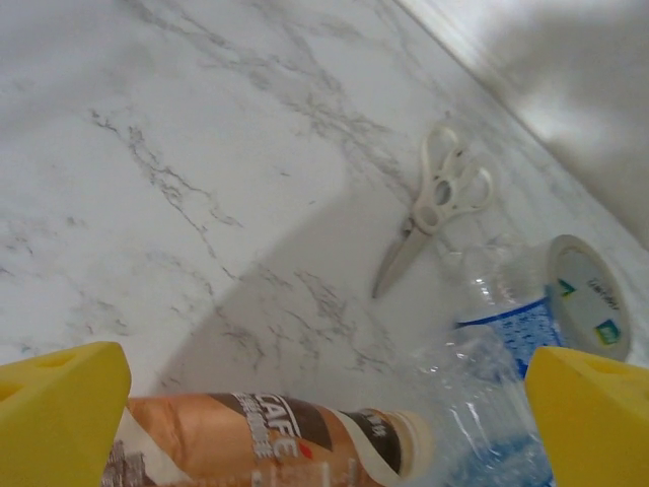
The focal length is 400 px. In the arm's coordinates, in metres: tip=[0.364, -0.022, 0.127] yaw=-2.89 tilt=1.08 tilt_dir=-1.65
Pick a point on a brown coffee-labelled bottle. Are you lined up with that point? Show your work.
Brown coffee-labelled bottle: pixel (264, 441)
Where the gripper would land if lowered straight down: (228, 391)
Error right in the image: about 0.011 m
Error up in the image: about -0.017 m
Image right, in the arm's axes = (cos(yaw), sin(yaw)) = (cos(-2.89), sin(-2.89)) = (-0.969, -0.249)
Image up, in the arm's axes = (-sin(yaw), cos(yaw)) = (0.249, -0.969)
Move = error right * image right + error up * image up = 0.011 * (-0.969, -0.249) + (-0.017) * (0.249, -0.969) = (-0.015, 0.014) m
Goal = tip + move = (0.364, -0.022) + (-0.015, 0.014) = (0.349, -0.008) m
Distance to move = sqrt((-0.015)^2 + 0.014^2) = 0.021 m
Lined up (within 0.02 m)? 0.021 >= 0.02, so no
